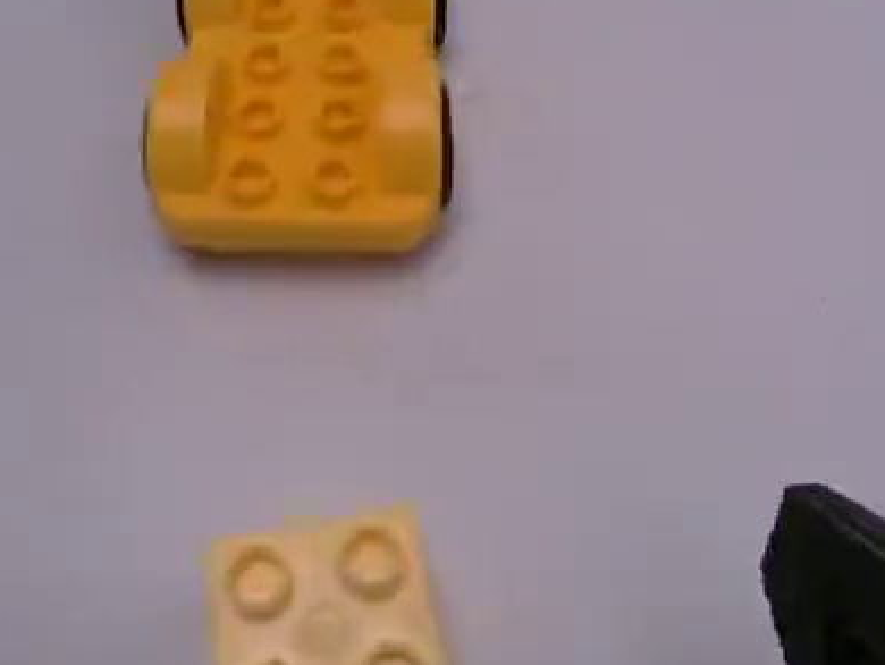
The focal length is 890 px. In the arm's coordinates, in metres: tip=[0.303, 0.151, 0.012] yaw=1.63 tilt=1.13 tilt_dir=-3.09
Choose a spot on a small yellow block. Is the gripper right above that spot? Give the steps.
Small yellow block: at (336, 641)
Where the gripper would land: (366, 634)
Gap right in the picture ≈ -0.004 m
Gap up in the picture ≈ -0.001 m
Picture right, in the arm's axes = (cos(yaw), sin(yaw)) = (cos(1.63), sin(1.63)) = (-0.059, 0.998)
Picture up, in the arm's axes = (-sin(yaw), cos(yaw)) = (-0.998, -0.059)
Move = gap right × picture right + gap up × picture up = -0.004 × (-0.059, 0.998) + (-0.001) × (-0.998, -0.059) = (0.001, -0.004) m
Target = tip + move = (0.303, 0.151) + (0.001, -0.004) = (0.304, 0.147) m
Distance to move = √(0.001² + (-0.004)²) = 0.004 m
Lined up (within 0.02 m)? 0.004 < 0.02, so yes
